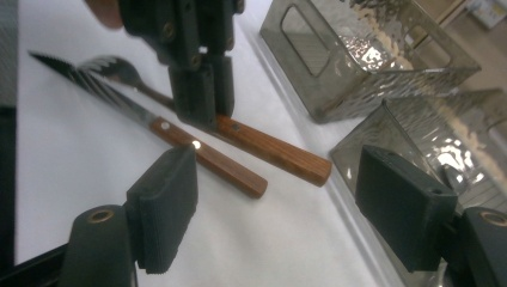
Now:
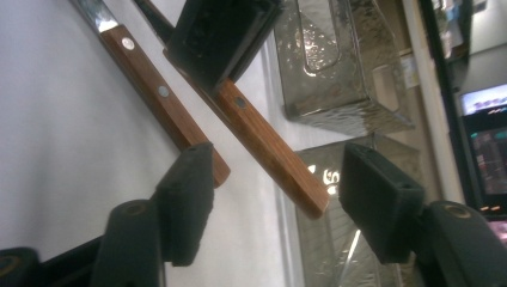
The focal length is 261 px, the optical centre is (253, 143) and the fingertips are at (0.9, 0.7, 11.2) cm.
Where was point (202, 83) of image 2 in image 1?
[204, 126]
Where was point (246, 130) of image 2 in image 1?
[244, 143]
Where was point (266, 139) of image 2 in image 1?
[261, 143]
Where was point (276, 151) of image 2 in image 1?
[271, 147]
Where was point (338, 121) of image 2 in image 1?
[370, 103]
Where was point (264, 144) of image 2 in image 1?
[259, 146]
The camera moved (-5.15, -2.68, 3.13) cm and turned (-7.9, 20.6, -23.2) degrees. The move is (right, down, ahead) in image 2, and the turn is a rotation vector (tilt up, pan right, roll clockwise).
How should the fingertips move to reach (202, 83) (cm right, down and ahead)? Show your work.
Match in image 1: (204, 126)
Lens distortion: small
Without the rotation = (204, 126) rotated by (7.9, -20.6, 23.2) degrees = (116, 43)
Parallax in x = 116 - 202 = -86 px
Pixels from centre = 116 - 253 = -137 px
Depth = (focal length * move right - pixels from centre * move ahead) / parallax = (261 * (-5.15) - (-137) * 3.13) / (-86) = (-1344.15 - (-428.81)) / (-86) = -915.34 / (-86) = 10.6 cm
Right of the camera = (x - centre x) * depth / focal length = (202 - 253) * 10.6 / 261 = -2.1 cm
Down from the camera = (y - centre y) * depth / focal length = (83 - 143) * 10.6 / 261 = -2.4 cm
From the fingertips = (right, down, depth) - fingertips = (-2.1, -2.4, 10.6) - (0.9, 0.7, 11.2) = (-3.0, -3.1, -0.6) cm
Would the fingertips close on that exact spot? no
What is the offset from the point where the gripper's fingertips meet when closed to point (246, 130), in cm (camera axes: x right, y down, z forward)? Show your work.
Match in image 1: (244, 143)
Lens distortion: small
Without the rotation = (244, 143) rotated by (7.9, -20.6, 23.2) degrees = (155, 82)
Parallax in x = 155 - 246 = -91 px
Pixels from centre = 155 - 253 = -98 px
Depth = (focal length * move right - pixels from centre * move ahead) / parallax = (261 * (-5.15) - (-98) * 3.13) / (-91) = (-1344.15 - (-306.74)) / (-91) = -1037.41 / (-91) = 11.4 cm
Right of the camera = (x - centre x) * depth / focal length = (246 - 253) * 11.4 / 261 = -0.3 cm
Down from the camera = (y - centre y) * depth / focal length = (130 - 143) * 11.4 / 261 = -0.6 cm
From the fingertips = (right, down, depth) - fingertips = (-0.3, -0.6, 11.4) - (0.9, 0.7, 11.2) = (-1.2, -1.3, 0.2) cm
Would the fingertips close on that exact spot? maybe
